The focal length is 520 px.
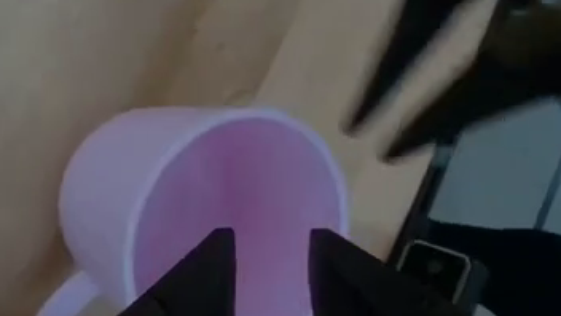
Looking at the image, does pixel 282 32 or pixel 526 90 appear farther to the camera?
pixel 282 32

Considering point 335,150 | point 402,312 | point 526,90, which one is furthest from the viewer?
point 335,150

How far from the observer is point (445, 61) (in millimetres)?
355

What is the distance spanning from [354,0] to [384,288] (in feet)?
0.821

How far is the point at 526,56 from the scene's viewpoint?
0.160 metres

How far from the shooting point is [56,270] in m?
0.215

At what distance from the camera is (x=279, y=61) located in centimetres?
27.5

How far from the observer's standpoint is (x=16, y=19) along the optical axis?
0.636ft

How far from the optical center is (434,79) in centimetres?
35.1

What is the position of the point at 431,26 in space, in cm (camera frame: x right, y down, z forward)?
(4.4, -3.9, 16.0)

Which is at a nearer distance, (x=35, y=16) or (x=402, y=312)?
(x=402, y=312)

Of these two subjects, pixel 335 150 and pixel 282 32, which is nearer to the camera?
pixel 282 32

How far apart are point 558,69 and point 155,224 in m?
0.166

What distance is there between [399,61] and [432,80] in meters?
0.192

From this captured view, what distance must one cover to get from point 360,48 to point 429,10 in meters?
0.154

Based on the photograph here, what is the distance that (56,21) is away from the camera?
203 millimetres

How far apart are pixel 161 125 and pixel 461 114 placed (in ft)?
0.328

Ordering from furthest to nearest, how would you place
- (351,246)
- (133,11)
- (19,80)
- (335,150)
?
1. (335,150)
2. (133,11)
3. (19,80)
4. (351,246)

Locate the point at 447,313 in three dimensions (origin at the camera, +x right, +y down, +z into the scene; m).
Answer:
(0.022, 0.021, 0.071)

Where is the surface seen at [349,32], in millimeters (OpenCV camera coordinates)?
(39, -72, 303)

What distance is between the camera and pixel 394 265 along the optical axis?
34.4cm

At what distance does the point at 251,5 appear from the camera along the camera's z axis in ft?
0.853

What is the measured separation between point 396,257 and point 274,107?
0.139 m
